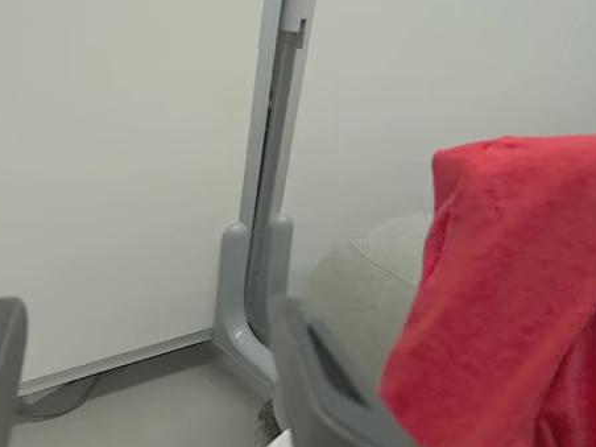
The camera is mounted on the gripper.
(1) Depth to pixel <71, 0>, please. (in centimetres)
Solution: approximately 61.6 cm
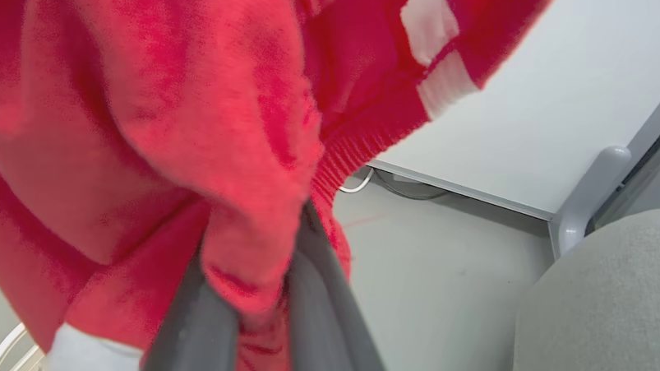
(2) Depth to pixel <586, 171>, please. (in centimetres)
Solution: approximately 69.1 cm
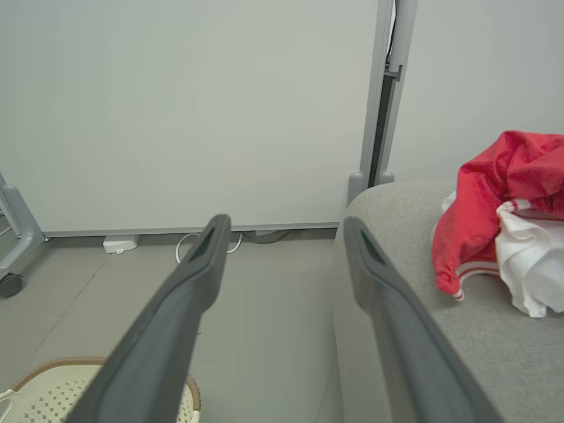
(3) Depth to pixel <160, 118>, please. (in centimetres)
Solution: approximately 67.7 cm
